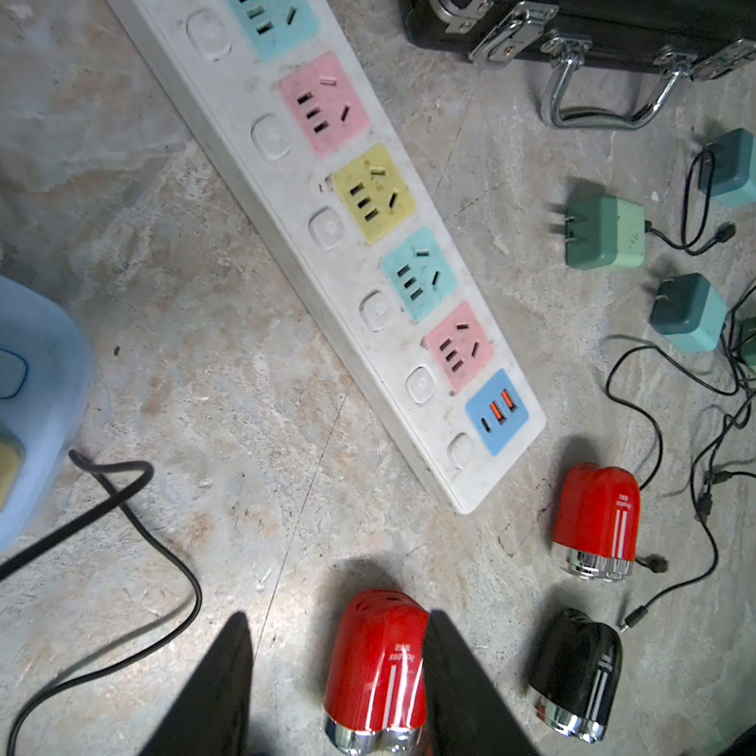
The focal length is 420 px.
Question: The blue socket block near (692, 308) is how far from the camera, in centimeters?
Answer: 31

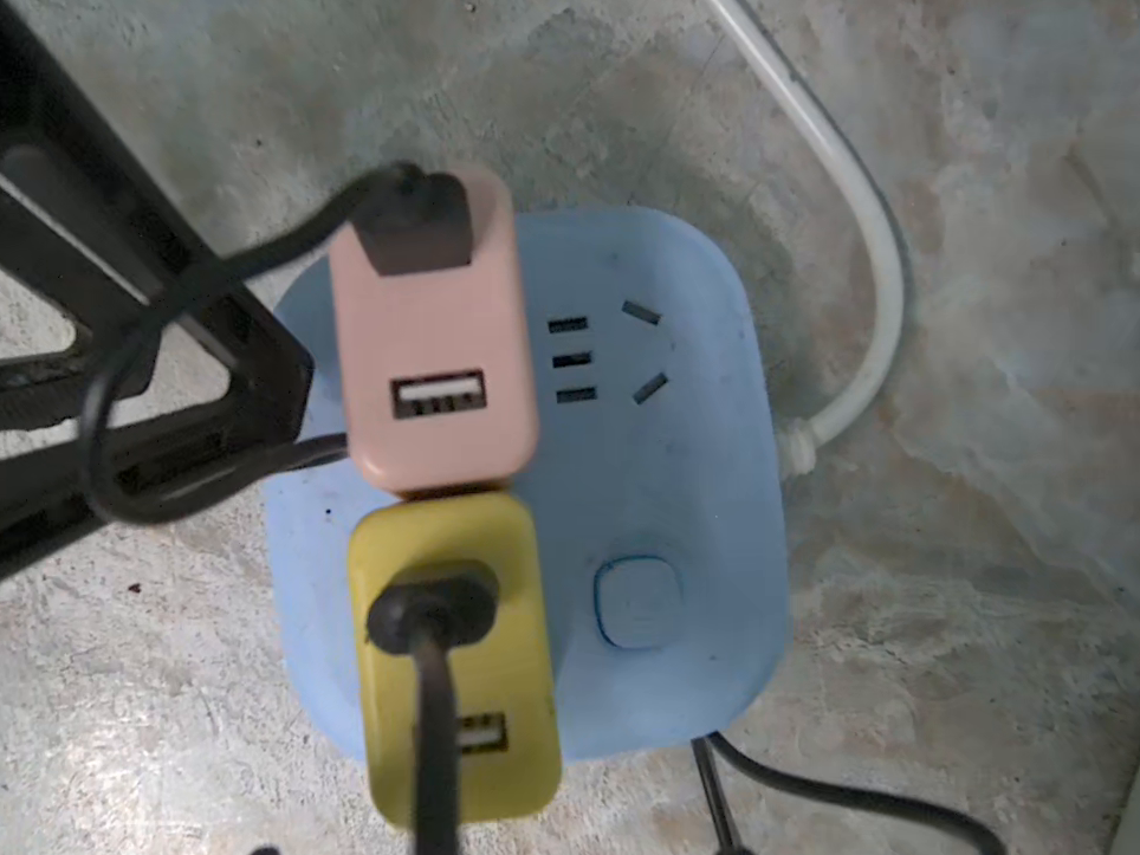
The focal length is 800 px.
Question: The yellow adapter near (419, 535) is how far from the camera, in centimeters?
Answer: 10

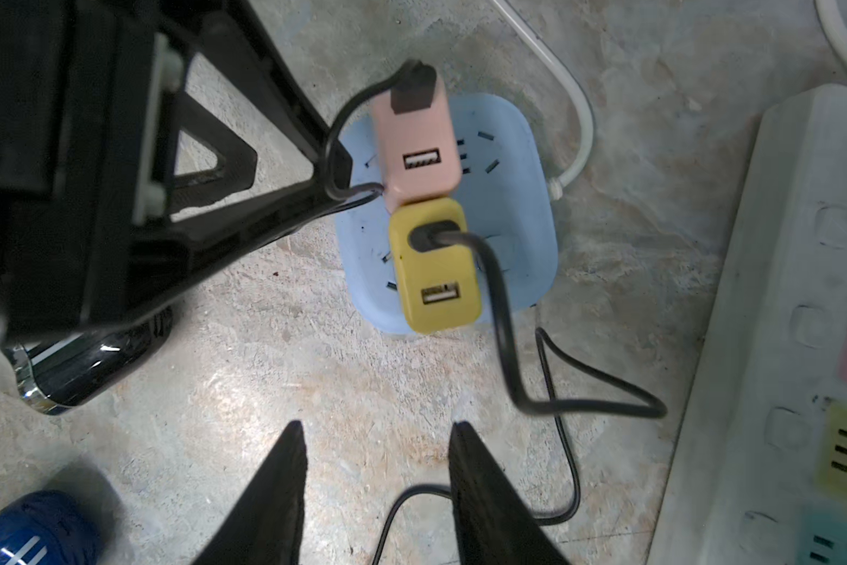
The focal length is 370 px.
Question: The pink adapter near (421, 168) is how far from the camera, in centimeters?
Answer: 12

